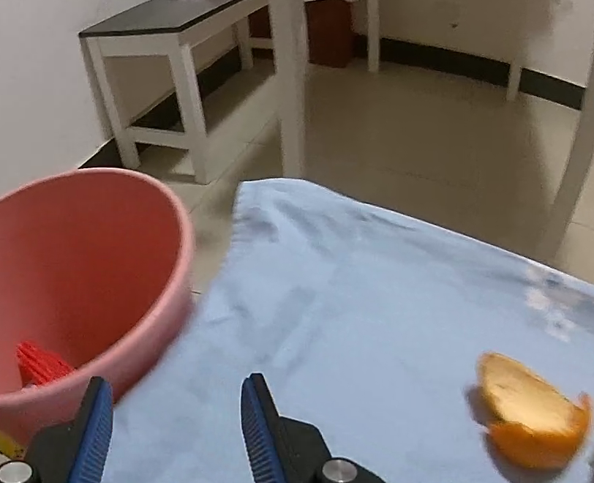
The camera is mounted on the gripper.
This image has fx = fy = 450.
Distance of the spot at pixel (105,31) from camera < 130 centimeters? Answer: yes
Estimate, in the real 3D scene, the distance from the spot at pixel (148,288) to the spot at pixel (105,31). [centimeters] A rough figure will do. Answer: About 89 centimeters apart.
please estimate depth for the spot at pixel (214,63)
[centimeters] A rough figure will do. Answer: That's 167 centimeters.
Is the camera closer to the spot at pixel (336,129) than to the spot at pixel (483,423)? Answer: no
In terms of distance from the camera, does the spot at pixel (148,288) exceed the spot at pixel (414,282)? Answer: yes
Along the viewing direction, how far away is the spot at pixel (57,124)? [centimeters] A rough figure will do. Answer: The spot at pixel (57,124) sits about 99 centimeters away.
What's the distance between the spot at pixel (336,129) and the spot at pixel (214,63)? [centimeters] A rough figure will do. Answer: ~60 centimeters
